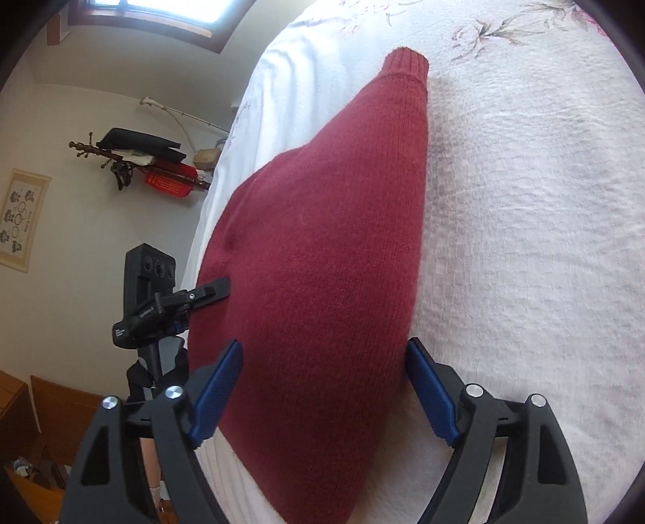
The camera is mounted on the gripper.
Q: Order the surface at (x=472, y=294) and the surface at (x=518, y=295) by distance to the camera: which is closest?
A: The surface at (x=518, y=295).
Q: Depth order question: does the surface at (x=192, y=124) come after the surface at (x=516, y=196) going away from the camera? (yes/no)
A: Yes.
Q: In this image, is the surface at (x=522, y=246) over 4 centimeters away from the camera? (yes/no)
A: Yes.
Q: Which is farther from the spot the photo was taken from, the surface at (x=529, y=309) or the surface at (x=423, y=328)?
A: The surface at (x=423, y=328).
